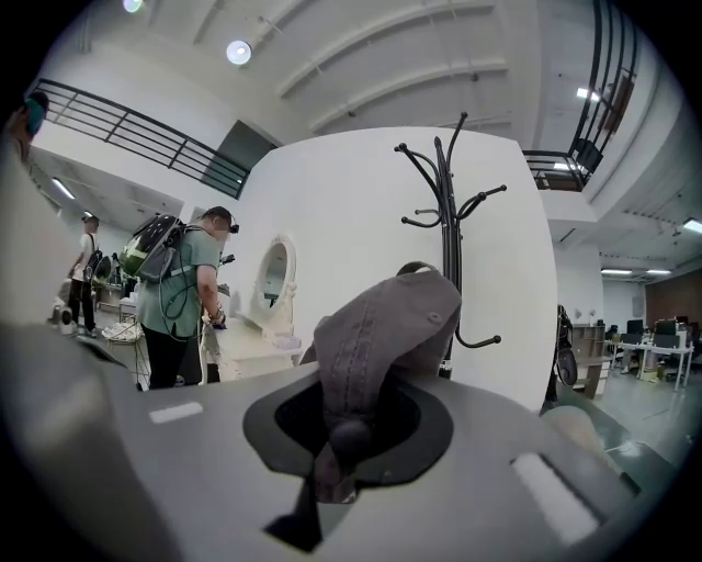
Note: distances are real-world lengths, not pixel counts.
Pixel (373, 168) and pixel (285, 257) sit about 99.4 cm from each other.
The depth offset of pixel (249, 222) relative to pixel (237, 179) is -91.5 cm.
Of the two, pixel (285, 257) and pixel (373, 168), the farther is pixel (285, 257).
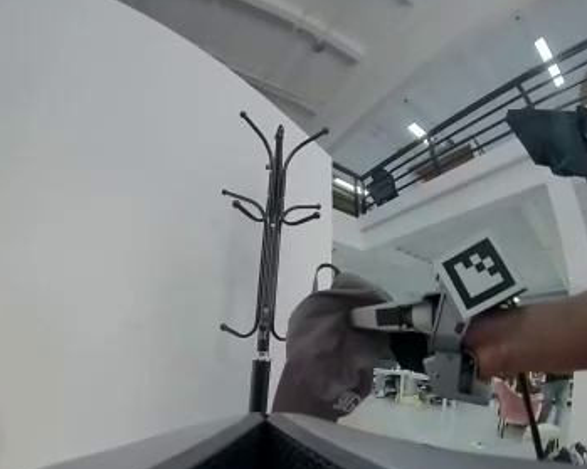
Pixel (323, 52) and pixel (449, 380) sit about 560.5 cm from each other.
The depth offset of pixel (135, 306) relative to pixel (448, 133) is -261.6 cm.
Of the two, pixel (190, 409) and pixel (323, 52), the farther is pixel (323, 52).
